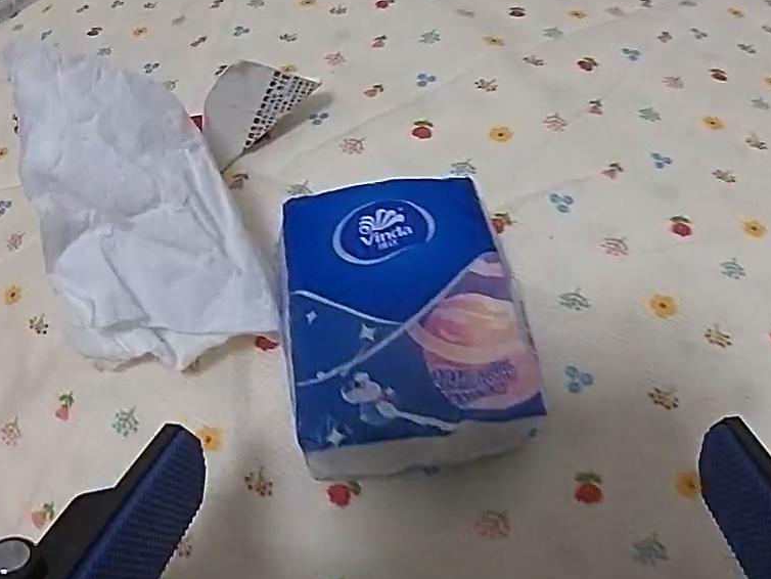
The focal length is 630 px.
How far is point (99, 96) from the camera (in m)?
0.14
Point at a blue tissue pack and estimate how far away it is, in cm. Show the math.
Location: (409, 327)
Endpoints: (284, 343), (521, 305)
Size in pixels = √((521 − 284)² + (343 − 305)²) = 240 px
Physical size ≈ 5.5 cm
Depth = focal length × physical size ÷ size in pixels = 630 × 5.5 ÷ 240 = 14.4 cm
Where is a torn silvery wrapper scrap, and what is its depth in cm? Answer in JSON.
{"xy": [256, 102], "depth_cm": 19.0}
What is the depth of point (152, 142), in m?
0.14
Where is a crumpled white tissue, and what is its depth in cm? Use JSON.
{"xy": [133, 210], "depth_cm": 13.5}
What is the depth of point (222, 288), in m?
0.14
